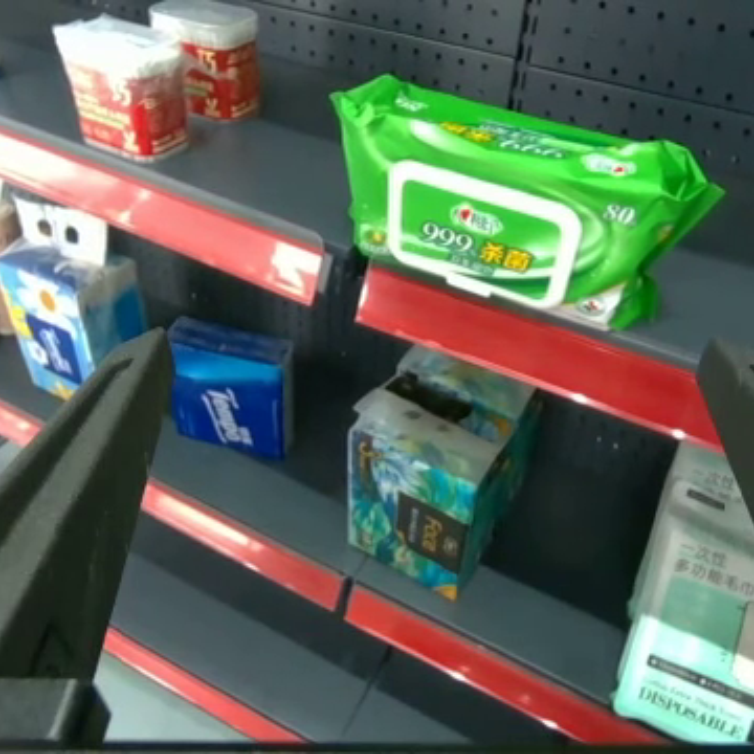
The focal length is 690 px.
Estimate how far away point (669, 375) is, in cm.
39.6
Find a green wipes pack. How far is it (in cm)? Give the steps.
Position in the image: (522, 195)
Opposite edges: (347, 167), (675, 243)
Span in pixels = √((675 - 347)² + (243 - 167)²) = 337 px
Physical span ≈ 19.3 cm
Depth = focal length · physical span / span in pixels = 690 · 19.3 / 337 = 39.5 cm
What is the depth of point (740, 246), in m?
0.507
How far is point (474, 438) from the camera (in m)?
0.619
